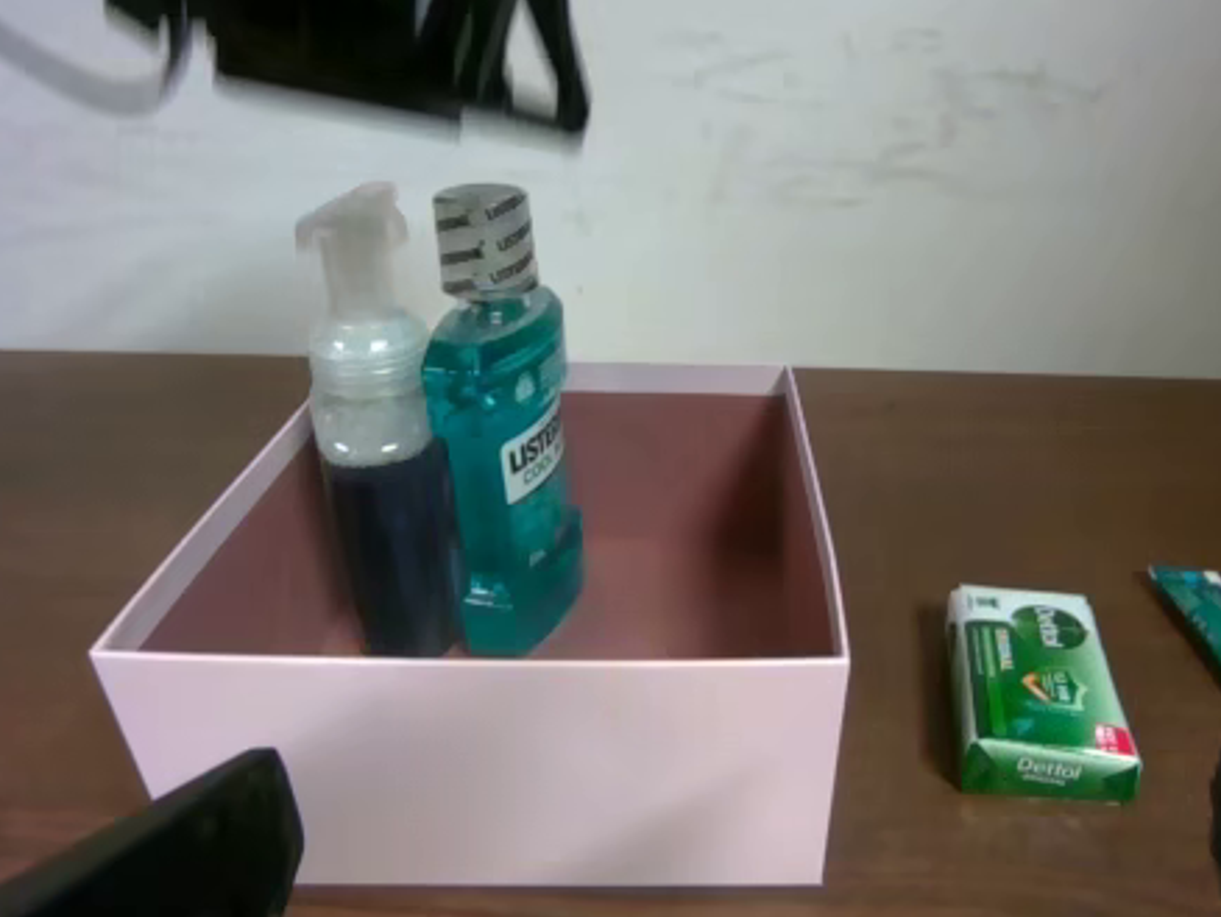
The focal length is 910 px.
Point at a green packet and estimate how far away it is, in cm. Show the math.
Location: (1038, 712)
Opposite edges: (954, 694), (1116, 694)
Size in the image = 1116 - 954 = 162 px
Physical size ≈ 5.6 cm
Distance from the camera = focal length · physical size / size in the image = 910 · 5.6 / 162 = 31.5 cm
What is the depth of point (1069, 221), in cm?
58.0
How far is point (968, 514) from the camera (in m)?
0.469
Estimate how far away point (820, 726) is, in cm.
24.0
